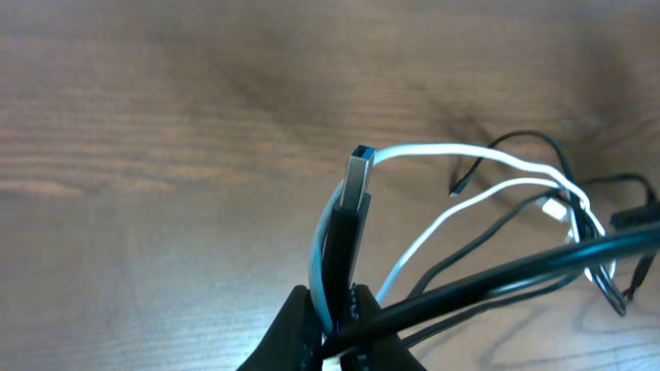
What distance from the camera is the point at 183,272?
0.307 meters

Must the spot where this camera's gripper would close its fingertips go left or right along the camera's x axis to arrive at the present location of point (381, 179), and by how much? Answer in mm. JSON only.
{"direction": "right", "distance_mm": 54}

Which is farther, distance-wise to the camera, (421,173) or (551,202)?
(551,202)

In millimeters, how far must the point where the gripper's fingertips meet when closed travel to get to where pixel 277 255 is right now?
243

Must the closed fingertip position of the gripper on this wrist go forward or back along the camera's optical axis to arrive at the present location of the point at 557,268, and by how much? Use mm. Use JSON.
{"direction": "back", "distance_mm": 29}

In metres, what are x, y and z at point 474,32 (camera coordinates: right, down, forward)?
(0.181, -0.195, 0.422)

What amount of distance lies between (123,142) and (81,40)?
10.2cm

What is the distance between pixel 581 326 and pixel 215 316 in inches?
17.22

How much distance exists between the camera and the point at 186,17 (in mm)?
332

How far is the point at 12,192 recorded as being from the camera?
0.280 metres

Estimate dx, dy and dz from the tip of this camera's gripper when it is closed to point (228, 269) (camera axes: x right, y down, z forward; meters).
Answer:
(-0.098, 0.046, 0.222)

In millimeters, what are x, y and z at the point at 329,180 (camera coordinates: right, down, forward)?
(-3, -5, 352)

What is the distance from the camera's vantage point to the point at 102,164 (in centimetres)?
29.9

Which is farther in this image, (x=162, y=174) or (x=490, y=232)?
(x=490, y=232)

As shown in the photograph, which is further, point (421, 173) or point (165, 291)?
point (421, 173)

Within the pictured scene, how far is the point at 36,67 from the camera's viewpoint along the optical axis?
0.965 feet

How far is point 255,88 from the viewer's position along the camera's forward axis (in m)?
0.342

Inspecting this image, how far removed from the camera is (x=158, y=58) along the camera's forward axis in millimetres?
321

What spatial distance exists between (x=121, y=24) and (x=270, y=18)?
143 mm

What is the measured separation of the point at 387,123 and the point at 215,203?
7.96 inches

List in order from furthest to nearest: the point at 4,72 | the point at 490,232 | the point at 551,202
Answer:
the point at 551,202, the point at 490,232, the point at 4,72

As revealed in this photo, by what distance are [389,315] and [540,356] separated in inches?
17.28

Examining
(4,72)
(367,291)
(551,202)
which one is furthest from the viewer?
(551,202)

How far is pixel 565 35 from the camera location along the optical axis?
46.3 centimetres

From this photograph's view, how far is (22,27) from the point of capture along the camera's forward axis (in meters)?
0.295

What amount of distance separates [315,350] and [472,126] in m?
0.390

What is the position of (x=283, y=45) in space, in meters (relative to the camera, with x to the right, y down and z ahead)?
(-0.053, -0.149, 0.355)
